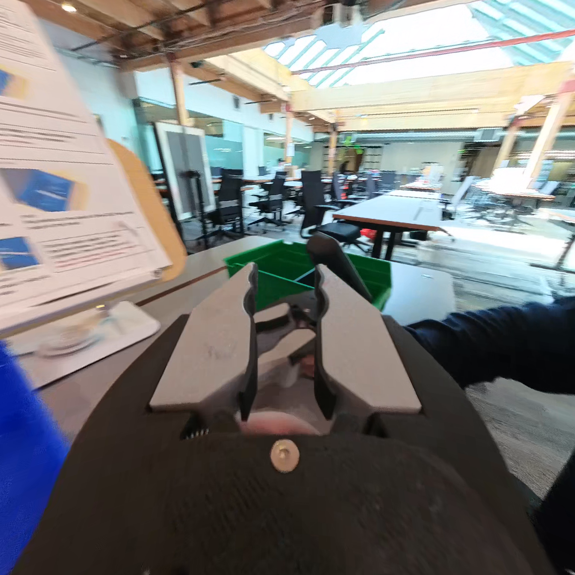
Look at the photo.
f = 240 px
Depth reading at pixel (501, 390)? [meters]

1.3

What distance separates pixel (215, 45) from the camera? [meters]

4.4

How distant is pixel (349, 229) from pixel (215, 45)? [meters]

4.6

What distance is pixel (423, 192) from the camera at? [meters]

4.6

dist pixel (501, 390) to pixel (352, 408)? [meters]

1.8

